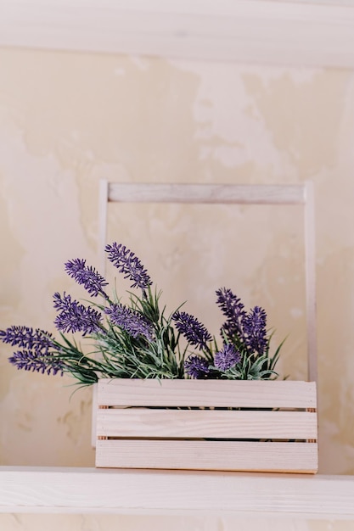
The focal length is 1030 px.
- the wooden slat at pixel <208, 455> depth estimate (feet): 3.7
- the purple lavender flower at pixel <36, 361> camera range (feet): 3.9
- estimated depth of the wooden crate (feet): 3.8
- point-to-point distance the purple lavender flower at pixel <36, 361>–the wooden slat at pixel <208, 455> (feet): 0.7
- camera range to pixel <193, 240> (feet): 4.7
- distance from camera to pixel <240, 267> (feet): 4.7
